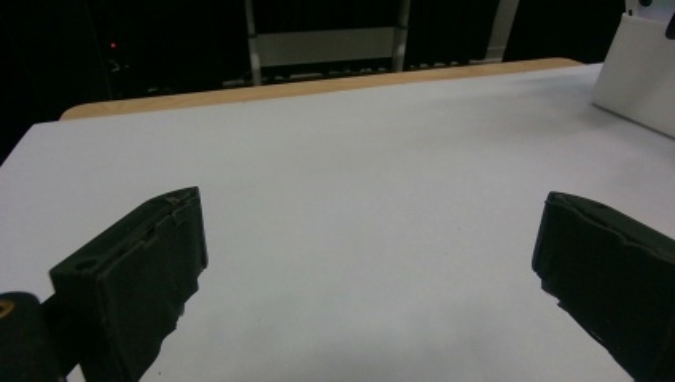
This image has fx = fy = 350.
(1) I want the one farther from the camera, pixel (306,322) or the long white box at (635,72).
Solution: long white box at (635,72)
